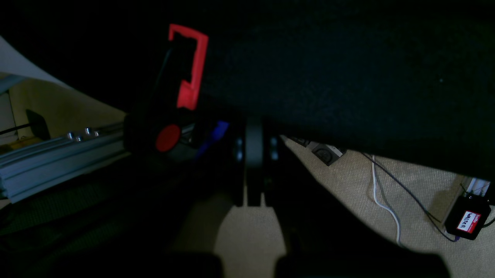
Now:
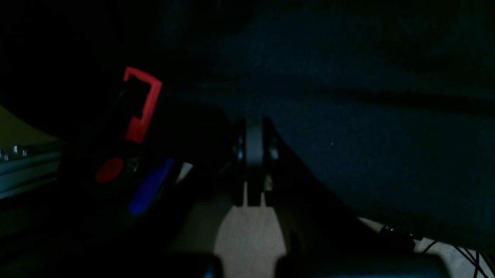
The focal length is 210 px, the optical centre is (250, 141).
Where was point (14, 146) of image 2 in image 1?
[86, 129]
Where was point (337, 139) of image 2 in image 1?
[449, 72]
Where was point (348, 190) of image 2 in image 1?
[464, 143]
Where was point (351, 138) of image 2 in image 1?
[474, 67]
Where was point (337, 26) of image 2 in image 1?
out of view
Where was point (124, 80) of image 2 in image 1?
[169, 39]
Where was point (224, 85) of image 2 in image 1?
[281, 24]
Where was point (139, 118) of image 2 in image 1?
[189, 81]
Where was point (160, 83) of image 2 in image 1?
[206, 37]
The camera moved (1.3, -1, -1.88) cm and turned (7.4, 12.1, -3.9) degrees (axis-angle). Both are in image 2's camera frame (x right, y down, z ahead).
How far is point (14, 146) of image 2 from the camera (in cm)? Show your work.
Same point in image 1: (86, 129)
Lens distortion: too large to triangulate
Depth ≈ 34.8 cm
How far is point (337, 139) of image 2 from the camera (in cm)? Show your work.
Same point in image 1: (449, 72)
Lens distortion: small
With the camera's turn undone = (449, 72) rotated by (-7.4, -12.1, 3.9) degrees = (377, 119)
Disparity in x = 377 - 337 = 40 px
Pixels from centre = 377 - 250 = 127 px
Depth = (focal length × move right - pixels from centre × move ahead) / disparity = (210 × 1.3 - 127 × (-1.88)) / 40 = (273 - (-238.76)) / 40 = 511.76 / 40 = 12.8 cm
